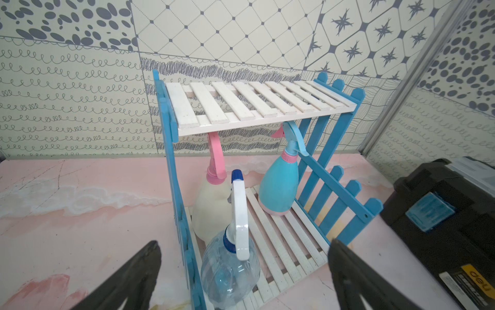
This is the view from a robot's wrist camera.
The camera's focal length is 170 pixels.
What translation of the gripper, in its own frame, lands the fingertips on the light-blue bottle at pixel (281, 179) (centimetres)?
The TCP reaches the light-blue bottle at pixel (281, 179) after a tool-frame translation of 7.5 centimetres right, 11.9 centimetres down and 22.8 centimetres forward.
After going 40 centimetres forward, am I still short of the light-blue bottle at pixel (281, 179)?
no
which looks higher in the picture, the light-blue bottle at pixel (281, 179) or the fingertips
In the picture, the light-blue bottle at pixel (281, 179) appears higher than the fingertips.
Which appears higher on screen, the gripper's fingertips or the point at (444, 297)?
The gripper's fingertips are higher in the photo.
